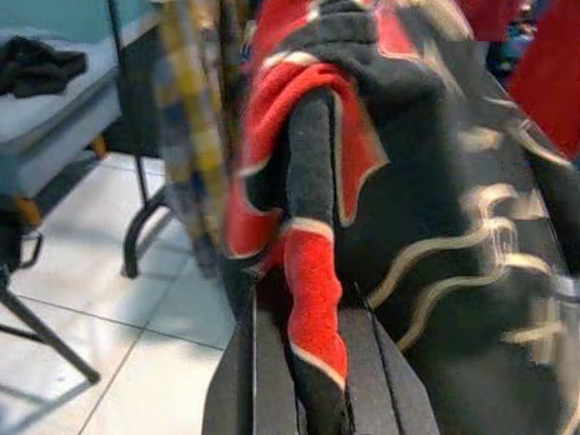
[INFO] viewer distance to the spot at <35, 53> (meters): 1.077
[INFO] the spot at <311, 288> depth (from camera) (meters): 0.076
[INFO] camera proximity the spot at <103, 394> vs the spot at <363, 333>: spot at <363, 333>
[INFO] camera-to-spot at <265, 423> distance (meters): 0.067
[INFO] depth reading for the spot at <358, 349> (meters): 0.076
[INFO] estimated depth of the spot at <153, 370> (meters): 0.970
